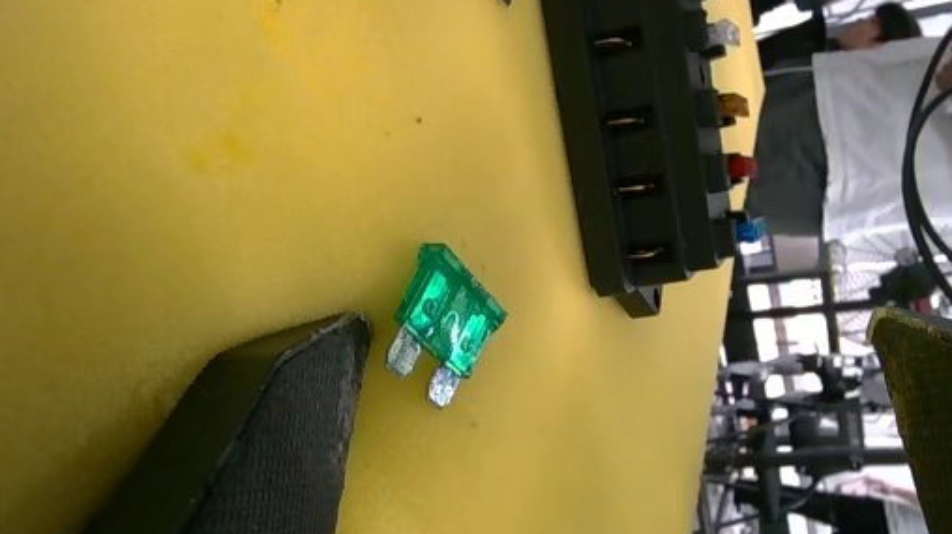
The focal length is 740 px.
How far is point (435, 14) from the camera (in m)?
0.13
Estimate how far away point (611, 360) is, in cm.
19.1
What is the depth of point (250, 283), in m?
0.08
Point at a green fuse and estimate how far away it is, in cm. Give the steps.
Location: (446, 321)
Edges: (408, 373), (469, 272)
Size in the image = √((469 − 408)² + (373 − 272)²) = 118 px
Actual size ≈ 1.8 cm
Depth = focal length × actual size / size in the image = 740 × 1.8 / 118 = 11.3 cm
